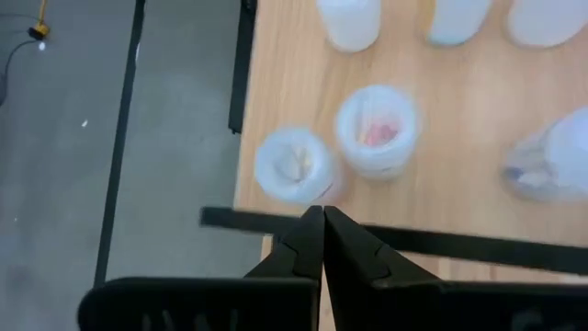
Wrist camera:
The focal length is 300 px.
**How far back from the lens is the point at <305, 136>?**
~0.12 m

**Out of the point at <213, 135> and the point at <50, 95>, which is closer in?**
The point at <213, 135>

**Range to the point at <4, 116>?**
~1.78 m

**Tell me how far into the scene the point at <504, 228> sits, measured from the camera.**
~0.15 m

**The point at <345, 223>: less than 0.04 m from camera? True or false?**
False

